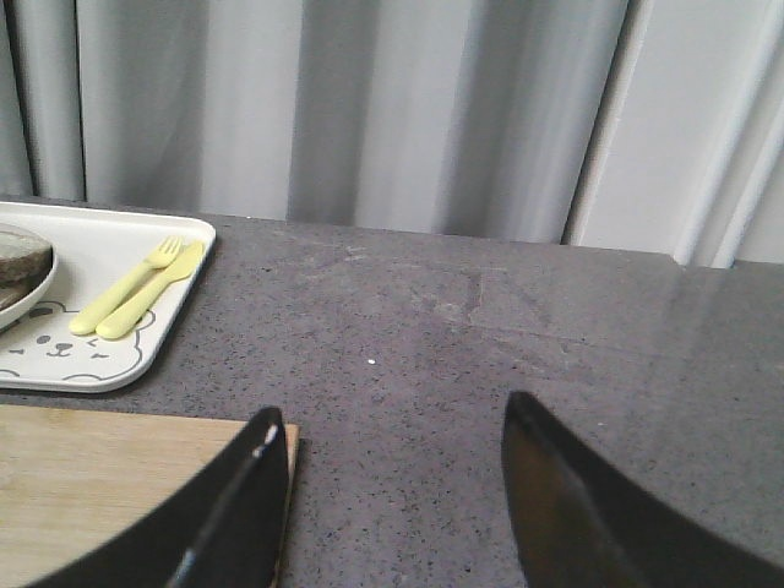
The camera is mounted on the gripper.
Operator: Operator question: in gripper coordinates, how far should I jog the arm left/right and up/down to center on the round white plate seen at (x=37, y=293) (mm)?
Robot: Left by 270 millimetres, down by 100 millimetres
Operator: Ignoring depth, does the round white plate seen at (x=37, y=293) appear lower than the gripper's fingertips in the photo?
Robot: No
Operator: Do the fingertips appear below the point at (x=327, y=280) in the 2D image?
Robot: Yes
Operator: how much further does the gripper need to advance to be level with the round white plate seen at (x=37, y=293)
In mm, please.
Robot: 326 millimetres
